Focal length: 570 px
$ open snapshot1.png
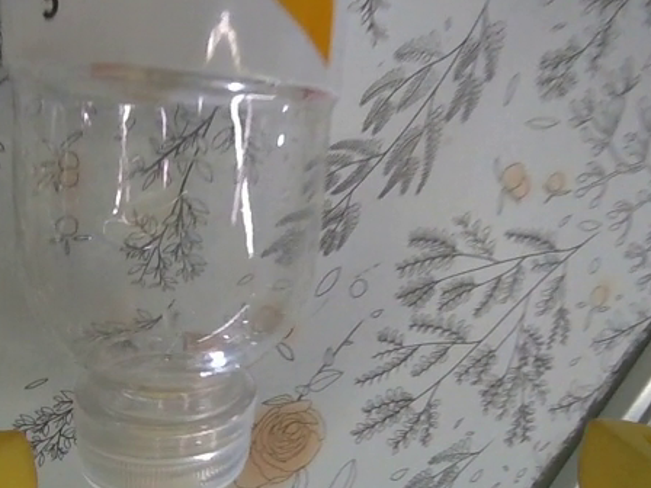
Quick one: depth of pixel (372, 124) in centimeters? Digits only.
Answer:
17.5
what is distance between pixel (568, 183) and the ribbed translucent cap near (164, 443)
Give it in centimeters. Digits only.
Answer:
17.1
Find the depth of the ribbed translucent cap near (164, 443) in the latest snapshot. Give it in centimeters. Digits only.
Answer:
11.2
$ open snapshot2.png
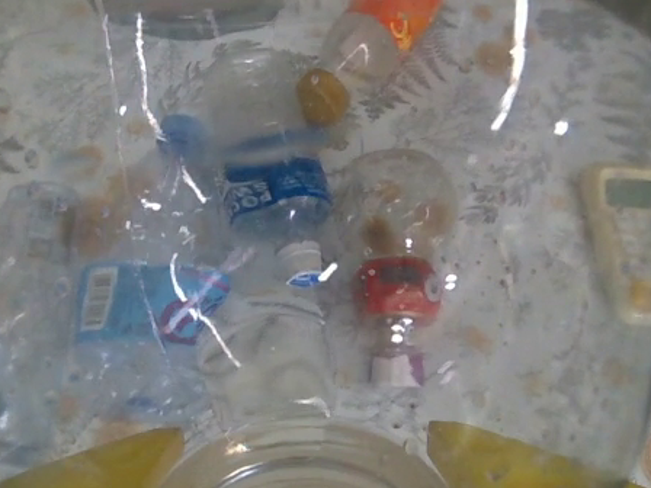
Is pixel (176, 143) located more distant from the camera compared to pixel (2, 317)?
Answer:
Yep
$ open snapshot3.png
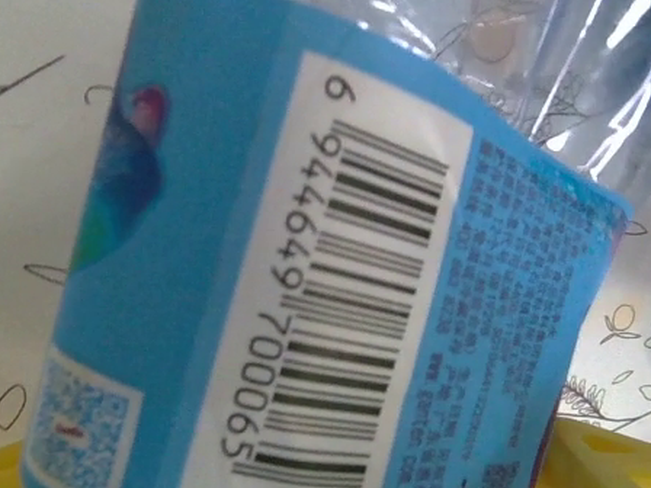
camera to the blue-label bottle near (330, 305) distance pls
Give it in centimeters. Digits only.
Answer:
5.7
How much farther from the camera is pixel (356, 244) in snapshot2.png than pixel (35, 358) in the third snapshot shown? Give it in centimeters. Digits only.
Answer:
27.6
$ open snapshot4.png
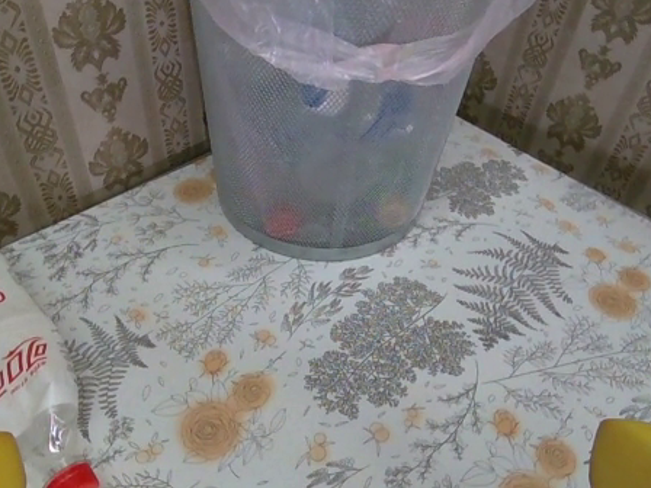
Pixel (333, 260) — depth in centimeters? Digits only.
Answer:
52.1
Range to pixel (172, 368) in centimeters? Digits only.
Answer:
42.7
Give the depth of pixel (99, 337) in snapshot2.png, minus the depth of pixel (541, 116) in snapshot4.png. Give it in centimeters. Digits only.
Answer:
-41.2
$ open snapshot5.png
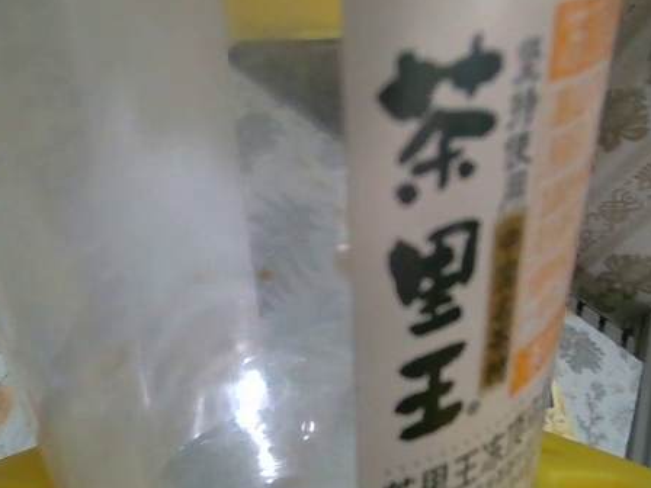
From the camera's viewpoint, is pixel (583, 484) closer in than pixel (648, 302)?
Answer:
Yep
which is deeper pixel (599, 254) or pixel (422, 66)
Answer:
pixel (599, 254)
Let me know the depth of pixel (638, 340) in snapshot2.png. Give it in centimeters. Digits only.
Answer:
38.4
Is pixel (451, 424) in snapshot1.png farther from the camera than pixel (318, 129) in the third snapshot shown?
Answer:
Yep
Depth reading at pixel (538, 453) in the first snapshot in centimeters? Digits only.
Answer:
23.6
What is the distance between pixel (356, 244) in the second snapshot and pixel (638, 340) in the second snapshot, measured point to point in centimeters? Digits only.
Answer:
19.7
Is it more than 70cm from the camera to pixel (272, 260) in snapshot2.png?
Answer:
Nope
